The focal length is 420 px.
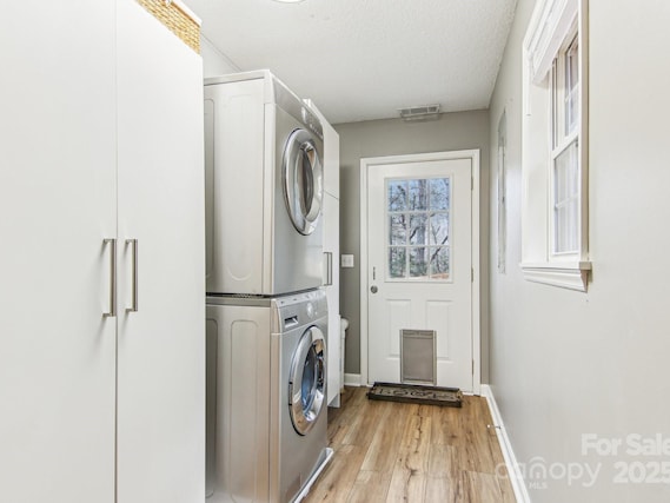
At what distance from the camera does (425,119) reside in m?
3.79

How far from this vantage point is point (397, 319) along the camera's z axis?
3.85m

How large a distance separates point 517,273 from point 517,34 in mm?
1223

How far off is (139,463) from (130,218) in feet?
2.37

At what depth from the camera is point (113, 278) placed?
1.11 m

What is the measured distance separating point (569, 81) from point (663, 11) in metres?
1.03

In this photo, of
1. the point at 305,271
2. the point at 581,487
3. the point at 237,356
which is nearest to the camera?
the point at 581,487

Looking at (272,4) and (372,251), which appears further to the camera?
(372,251)

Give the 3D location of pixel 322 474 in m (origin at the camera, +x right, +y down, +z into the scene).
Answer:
(-0.07, 1.20, 2.25)

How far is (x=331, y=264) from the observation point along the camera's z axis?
3.17 m

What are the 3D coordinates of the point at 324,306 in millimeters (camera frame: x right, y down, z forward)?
(-60, 310, 2333)

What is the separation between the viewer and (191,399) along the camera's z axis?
151 cm

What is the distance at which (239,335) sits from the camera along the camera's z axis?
1819 millimetres

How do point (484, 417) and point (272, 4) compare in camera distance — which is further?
point (484, 417)

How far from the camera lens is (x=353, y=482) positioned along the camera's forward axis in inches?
85.1

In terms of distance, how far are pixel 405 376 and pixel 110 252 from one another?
3.19 metres

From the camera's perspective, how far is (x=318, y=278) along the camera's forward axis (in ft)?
7.71

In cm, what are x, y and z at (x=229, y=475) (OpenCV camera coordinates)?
(-46, 97, 180)

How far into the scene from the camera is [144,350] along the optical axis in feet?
4.11

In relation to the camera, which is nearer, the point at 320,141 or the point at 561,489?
the point at 561,489

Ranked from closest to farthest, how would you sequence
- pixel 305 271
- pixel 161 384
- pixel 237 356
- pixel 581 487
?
pixel 581 487, pixel 161 384, pixel 237 356, pixel 305 271

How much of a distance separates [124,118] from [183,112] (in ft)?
1.03

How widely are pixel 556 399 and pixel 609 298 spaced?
62 centimetres
